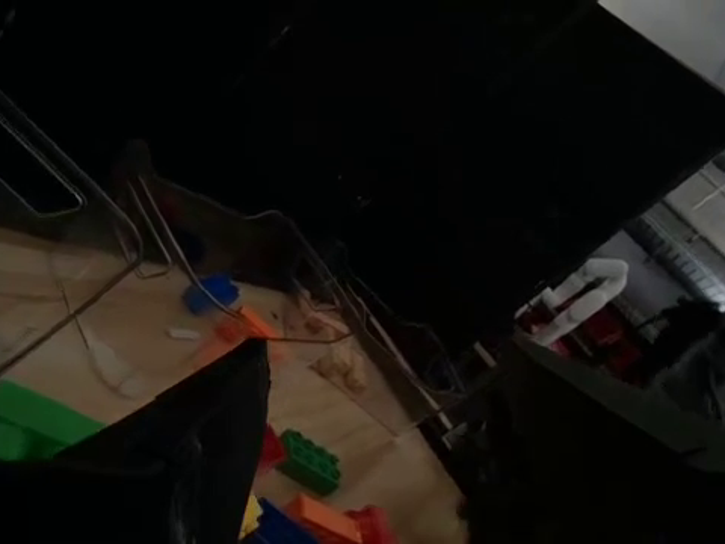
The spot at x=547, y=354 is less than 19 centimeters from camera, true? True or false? true
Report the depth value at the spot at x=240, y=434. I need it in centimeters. 8.2 centimeters
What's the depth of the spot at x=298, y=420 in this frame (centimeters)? 51.0 centimeters
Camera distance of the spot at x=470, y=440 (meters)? 0.787 meters
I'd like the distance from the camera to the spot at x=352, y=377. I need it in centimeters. 68.5 centimeters
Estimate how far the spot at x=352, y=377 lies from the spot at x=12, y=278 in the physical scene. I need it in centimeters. 44.7 centimeters
